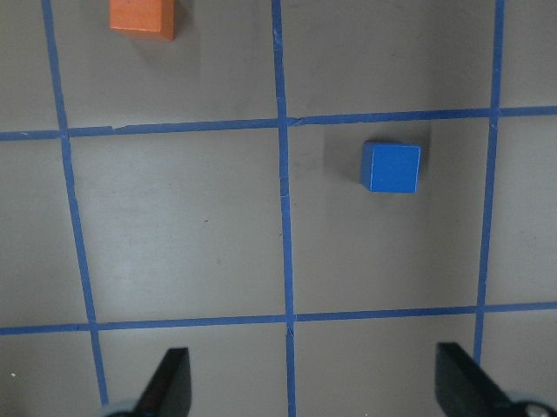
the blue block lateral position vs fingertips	99 mm right
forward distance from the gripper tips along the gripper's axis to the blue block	261 mm
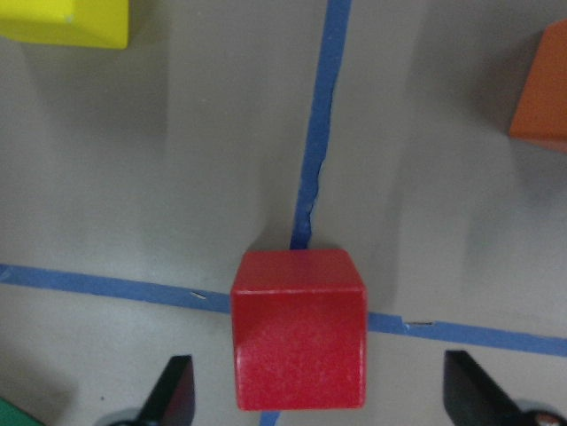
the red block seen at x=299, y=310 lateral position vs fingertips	7 mm left
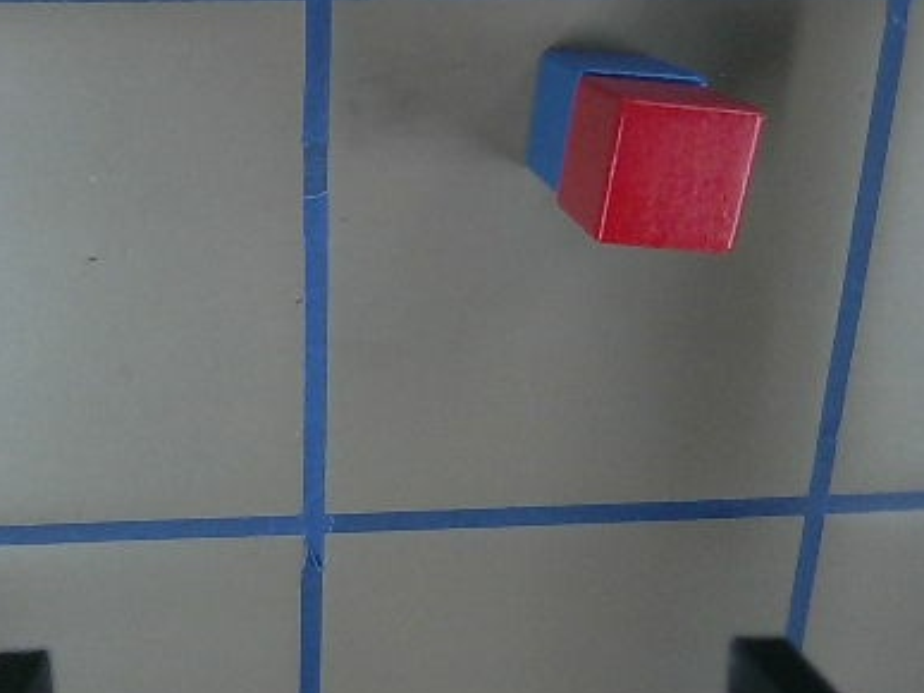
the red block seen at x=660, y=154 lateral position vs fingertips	102 mm right
